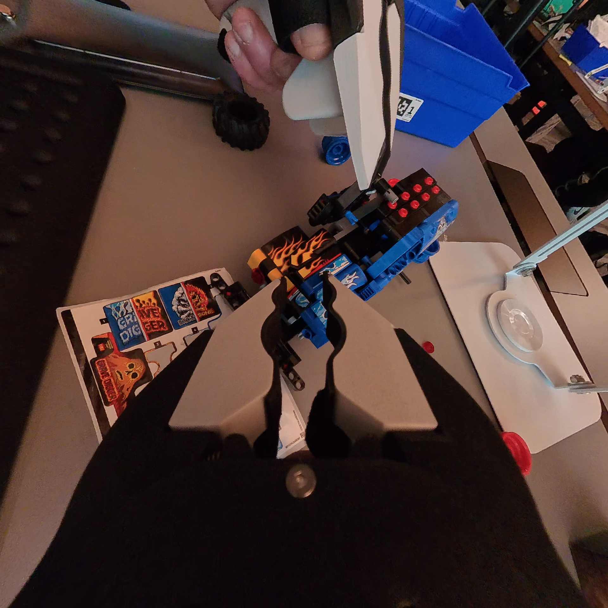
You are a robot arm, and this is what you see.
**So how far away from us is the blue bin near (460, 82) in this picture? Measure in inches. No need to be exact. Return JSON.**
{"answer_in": 13}

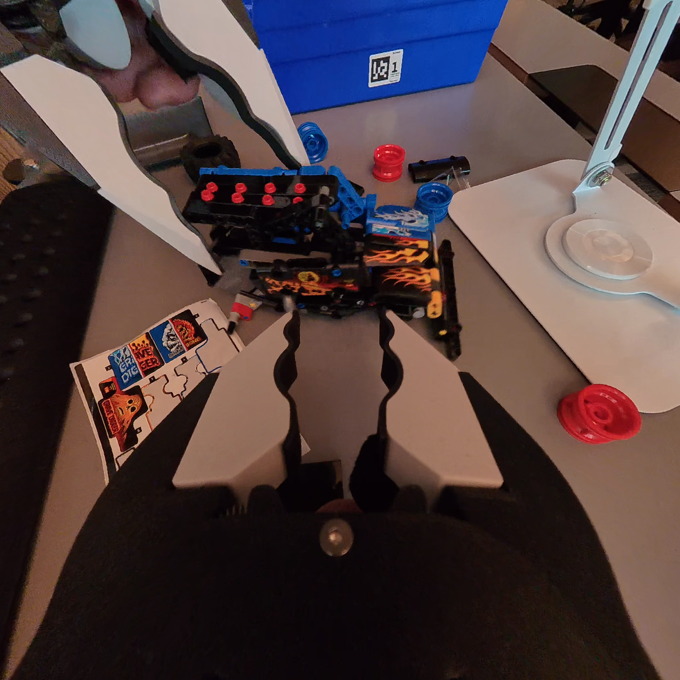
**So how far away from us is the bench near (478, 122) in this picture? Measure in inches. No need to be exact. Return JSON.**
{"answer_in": 13}

